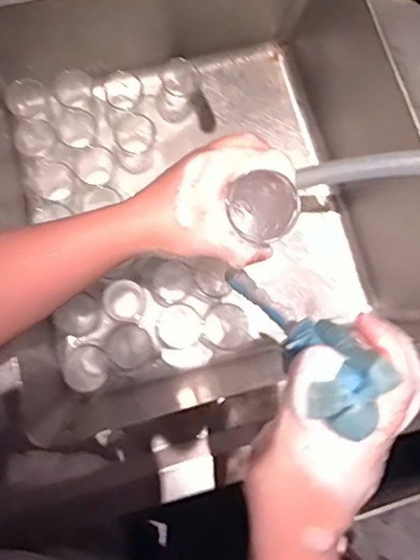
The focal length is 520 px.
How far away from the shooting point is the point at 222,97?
35.10 inches

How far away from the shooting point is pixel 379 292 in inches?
34.31

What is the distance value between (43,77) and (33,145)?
11.9 cm

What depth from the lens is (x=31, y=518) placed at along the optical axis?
1.756 feet

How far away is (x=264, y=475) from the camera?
325 mm

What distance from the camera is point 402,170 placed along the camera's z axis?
0.612m

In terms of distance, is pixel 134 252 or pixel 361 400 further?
pixel 134 252

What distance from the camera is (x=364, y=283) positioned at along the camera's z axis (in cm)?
88.7

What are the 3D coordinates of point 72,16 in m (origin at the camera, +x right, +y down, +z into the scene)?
(-0.215, -0.413, 0.738)

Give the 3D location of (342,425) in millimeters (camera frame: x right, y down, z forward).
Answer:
(69, 75, 306)

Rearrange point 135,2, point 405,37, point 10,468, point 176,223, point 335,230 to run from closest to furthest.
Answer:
point 176,223
point 10,468
point 405,37
point 135,2
point 335,230

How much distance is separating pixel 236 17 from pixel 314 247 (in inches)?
16.34

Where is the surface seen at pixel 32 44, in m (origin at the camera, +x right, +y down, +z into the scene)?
(-0.284, -0.375, 0.753)

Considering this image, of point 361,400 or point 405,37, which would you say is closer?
point 361,400

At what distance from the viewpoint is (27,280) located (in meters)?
0.382

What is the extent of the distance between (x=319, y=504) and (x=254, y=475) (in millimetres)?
38

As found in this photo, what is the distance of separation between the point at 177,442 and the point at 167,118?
52.6 centimetres

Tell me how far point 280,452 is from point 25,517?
33.4 cm

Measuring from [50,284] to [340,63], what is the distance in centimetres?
60.5

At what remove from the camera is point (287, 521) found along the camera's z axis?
1.046ft

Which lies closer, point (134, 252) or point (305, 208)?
point (134, 252)

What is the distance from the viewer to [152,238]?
0.418 m

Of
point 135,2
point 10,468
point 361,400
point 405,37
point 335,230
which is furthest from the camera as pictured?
point 335,230
